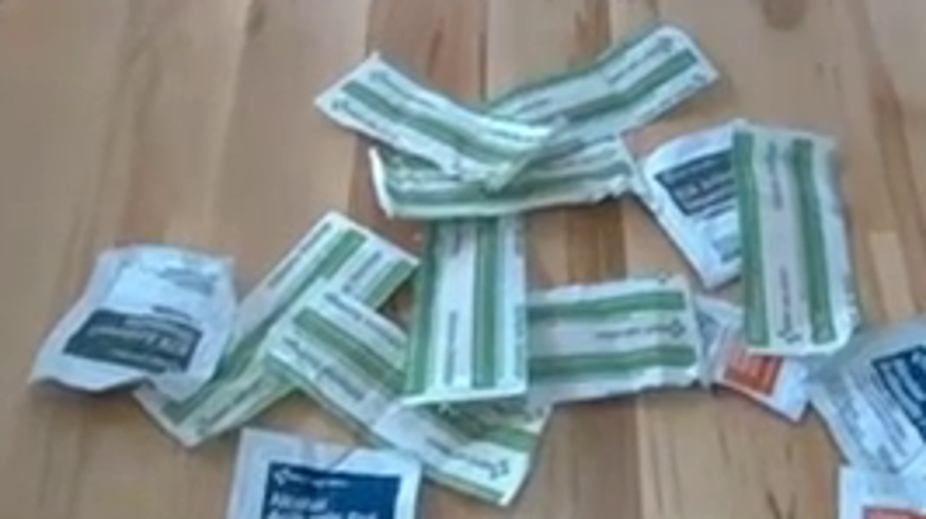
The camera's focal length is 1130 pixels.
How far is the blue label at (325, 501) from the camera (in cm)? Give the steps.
Physical size: about 3.5 cm
Opposite edges: (264, 494), (392, 510)
Size in pixels = sqrt((392 - 264)^2 + (510 - 494)^2) = 129 px
Distance from the camera = focal length * physical size / size in pixels = 1130 * 3.5 / 129 = 30.7 cm
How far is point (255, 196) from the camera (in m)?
0.362
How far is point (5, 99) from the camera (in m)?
0.384
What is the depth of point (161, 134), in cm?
37.6
